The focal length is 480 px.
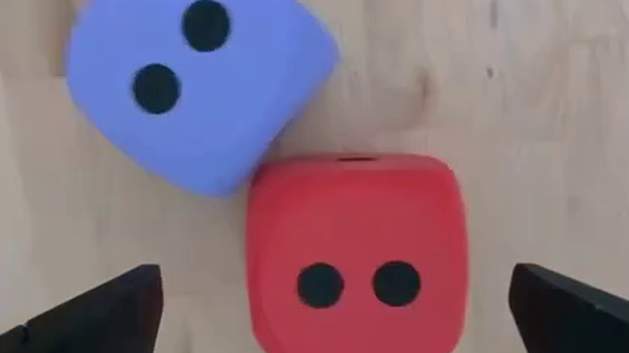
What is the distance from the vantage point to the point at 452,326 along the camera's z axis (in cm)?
16.7

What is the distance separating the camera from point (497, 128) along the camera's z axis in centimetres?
24.6

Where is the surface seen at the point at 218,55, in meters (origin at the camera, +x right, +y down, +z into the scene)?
(-0.032, -0.040, 0.161)

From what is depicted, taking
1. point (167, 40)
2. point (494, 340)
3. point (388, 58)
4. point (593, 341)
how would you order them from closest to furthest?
point (593, 341) → point (167, 40) → point (388, 58) → point (494, 340)

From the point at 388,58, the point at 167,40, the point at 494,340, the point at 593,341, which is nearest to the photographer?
the point at 593,341

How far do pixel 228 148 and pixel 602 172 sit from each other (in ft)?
0.63

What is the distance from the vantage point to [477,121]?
0.804ft

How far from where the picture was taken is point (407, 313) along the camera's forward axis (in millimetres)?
163

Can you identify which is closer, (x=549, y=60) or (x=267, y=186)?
(x=267, y=186)

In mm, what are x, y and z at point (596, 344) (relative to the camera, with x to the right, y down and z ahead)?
(47, 28, 81)

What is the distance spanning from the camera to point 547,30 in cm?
23.9

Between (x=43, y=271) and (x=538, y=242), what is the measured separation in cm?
26.7

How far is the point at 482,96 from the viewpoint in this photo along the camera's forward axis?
24.3 cm

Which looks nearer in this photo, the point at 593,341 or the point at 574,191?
the point at 593,341

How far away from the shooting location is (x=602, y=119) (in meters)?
0.24

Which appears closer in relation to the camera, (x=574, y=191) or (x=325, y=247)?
(x=325, y=247)

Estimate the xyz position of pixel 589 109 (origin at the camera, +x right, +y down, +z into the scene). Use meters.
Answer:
(0.134, -0.032, 0.245)

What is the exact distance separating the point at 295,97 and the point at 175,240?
0.12 metres

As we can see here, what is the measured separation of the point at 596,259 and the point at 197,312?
0.21 meters

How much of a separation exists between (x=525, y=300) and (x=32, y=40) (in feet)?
0.81

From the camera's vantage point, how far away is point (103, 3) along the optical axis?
155 millimetres

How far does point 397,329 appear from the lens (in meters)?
0.16

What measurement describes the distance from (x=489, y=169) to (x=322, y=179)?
0.392 ft
